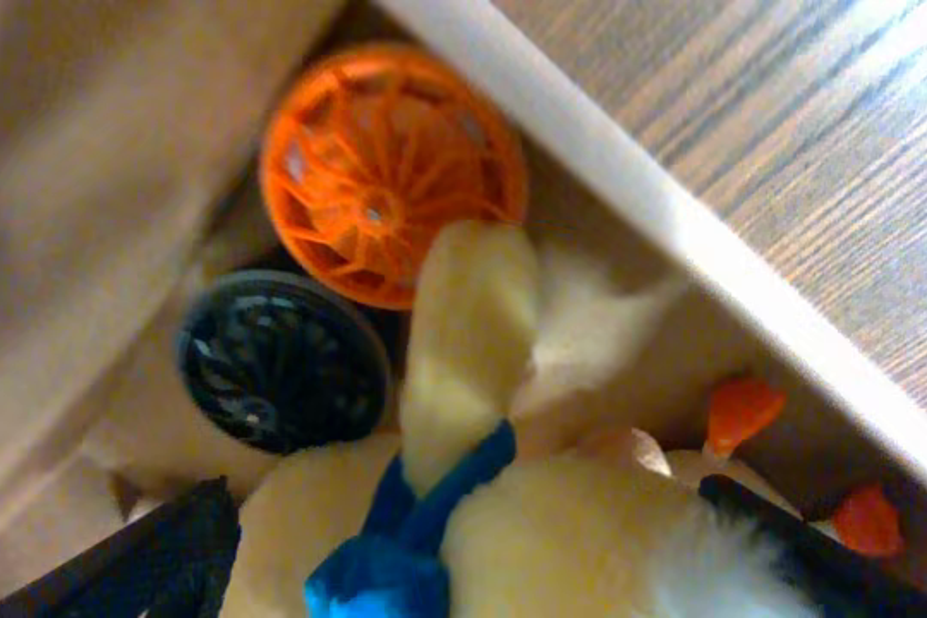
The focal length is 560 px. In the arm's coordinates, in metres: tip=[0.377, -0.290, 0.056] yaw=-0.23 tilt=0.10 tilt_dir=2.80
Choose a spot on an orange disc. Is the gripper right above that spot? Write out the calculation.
Orange disc: pixel (392, 157)
Going straight down, the gripper lands at: (489, 339)
Gap right in the image ≈ -0.017 m
Gap up in the image ≈ 0.052 m
Image right, in the arm's axes = (cos(yaw), sin(yaw)) = (cos(-0.23), sin(-0.23)) = (0.974, -0.228)
Image up, in the arm's axes = (-sin(yaw), cos(yaw)) = (0.228, 0.974)
Move = gap right × image right + gap up × image up = -0.017 × (0.974, -0.228) + 0.052 × (0.228, 0.974) = (-0.005, 0.055) m
Target = tip + move = (0.377, -0.290) + (-0.005, 0.055) = (0.372, -0.235) m
Distance to move = √((-0.005)² + 0.055²) = 0.055 m
Lined up (within 0.02 m)? 0.055 ≥ 0.02, so no
